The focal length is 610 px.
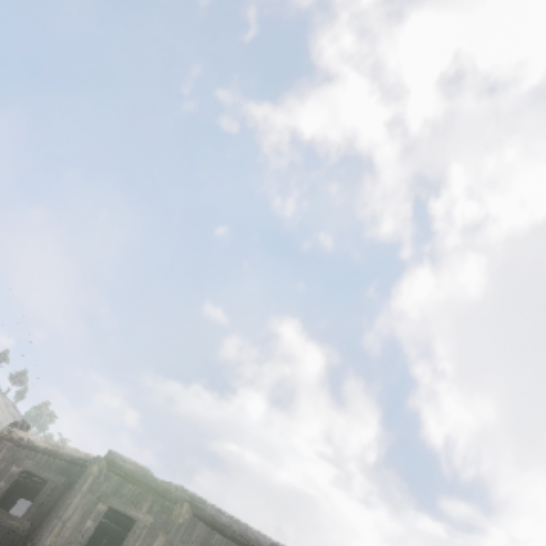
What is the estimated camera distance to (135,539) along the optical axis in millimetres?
13693

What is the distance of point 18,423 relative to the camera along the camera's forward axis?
16.2 metres

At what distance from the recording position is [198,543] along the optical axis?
14.2 metres

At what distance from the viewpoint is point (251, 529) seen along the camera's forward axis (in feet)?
48.3

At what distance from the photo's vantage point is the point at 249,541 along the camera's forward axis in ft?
47.6

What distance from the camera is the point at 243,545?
1447cm

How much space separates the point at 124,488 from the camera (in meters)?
14.2

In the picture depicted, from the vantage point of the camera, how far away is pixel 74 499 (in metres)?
13.6
